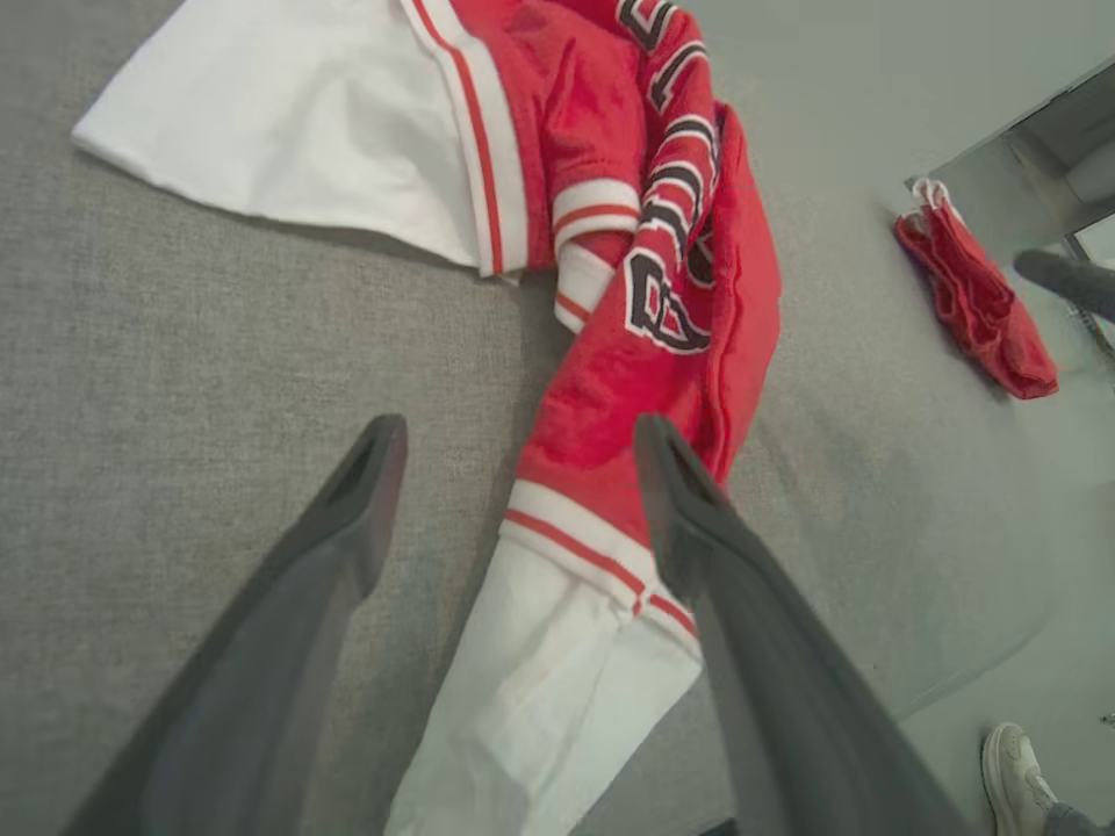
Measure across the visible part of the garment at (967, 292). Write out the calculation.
True size: about 18.1 cm
Opposite edges: (914, 211), (1037, 396)
Size in pixels = sqrt((1037 - 914)^2 + (396 - 211)^2) = 222 px
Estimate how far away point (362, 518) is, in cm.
8.0
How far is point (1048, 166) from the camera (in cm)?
345.8
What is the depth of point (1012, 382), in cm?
44.7
